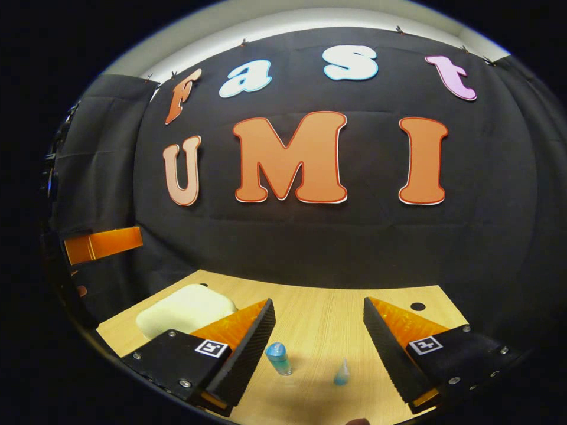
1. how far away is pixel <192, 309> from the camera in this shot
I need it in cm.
35.5
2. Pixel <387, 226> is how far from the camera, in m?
0.496
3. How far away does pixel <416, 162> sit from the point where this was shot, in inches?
16.3
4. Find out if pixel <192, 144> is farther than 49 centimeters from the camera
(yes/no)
Yes
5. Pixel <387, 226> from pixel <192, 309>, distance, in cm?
58.2
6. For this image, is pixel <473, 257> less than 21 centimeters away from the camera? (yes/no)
No
